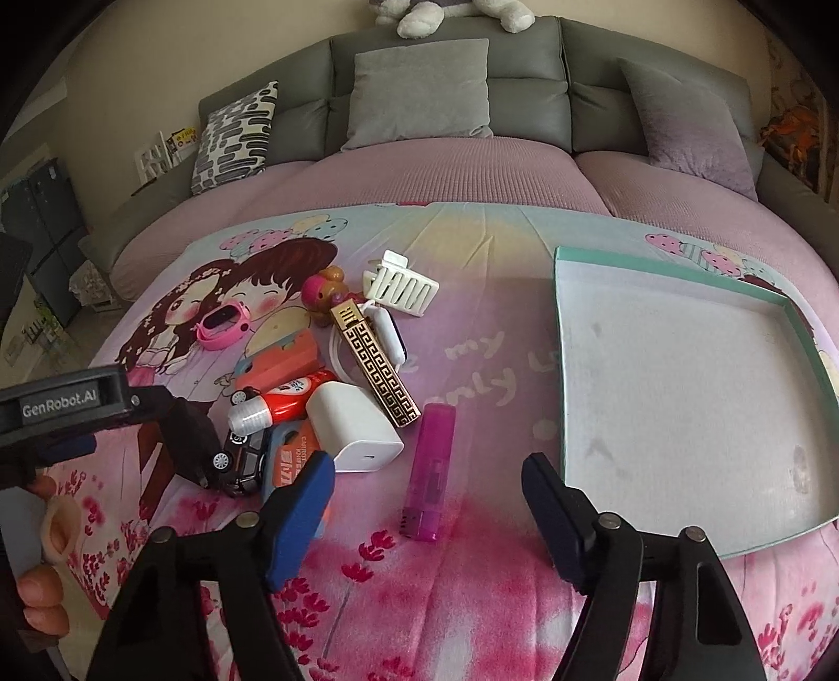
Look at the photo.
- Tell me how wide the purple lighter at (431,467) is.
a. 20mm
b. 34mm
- a
